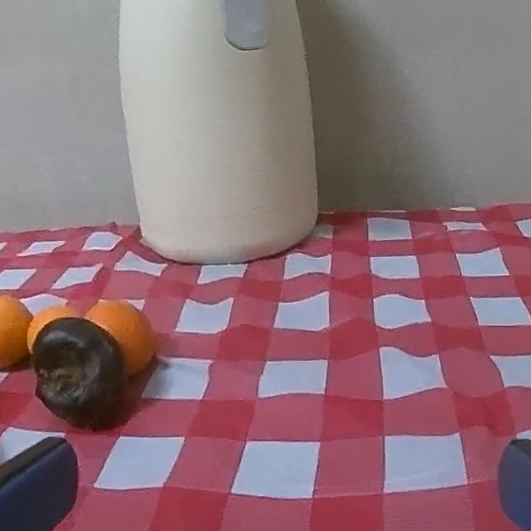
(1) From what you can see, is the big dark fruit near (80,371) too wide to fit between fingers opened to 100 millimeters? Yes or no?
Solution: no
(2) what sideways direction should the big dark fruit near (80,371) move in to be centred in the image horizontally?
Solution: right
